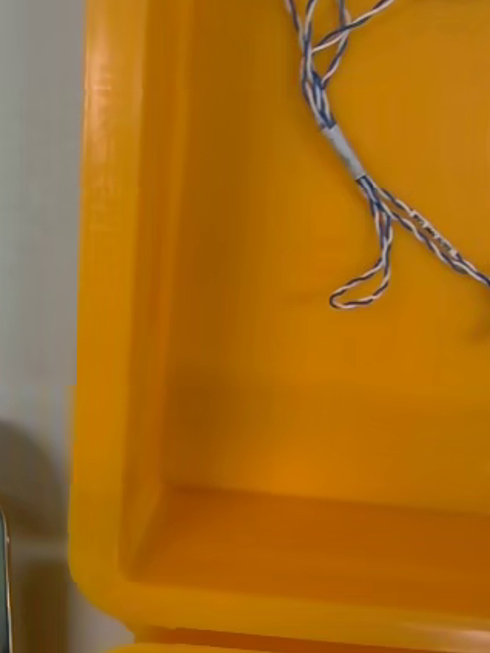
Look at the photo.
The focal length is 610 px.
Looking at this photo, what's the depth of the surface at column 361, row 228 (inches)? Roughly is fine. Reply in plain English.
From where the picture was taken, the surface at column 361, row 228 is about 9 inches away.
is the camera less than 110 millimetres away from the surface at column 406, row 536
no
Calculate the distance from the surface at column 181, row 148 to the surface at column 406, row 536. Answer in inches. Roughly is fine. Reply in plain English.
The distance separating the surface at column 181, row 148 and the surface at column 406, row 536 is roughly 7 inches.
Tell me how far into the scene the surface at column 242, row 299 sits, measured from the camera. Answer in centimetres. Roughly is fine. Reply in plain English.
The depth of the surface at column 242, row 299 is 23 centimetres.
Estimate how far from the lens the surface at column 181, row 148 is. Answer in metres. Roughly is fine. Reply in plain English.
The surface at column 181, row 148 lies at roughly 0.22 metres from the camera.
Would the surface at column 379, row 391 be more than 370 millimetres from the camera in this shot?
no
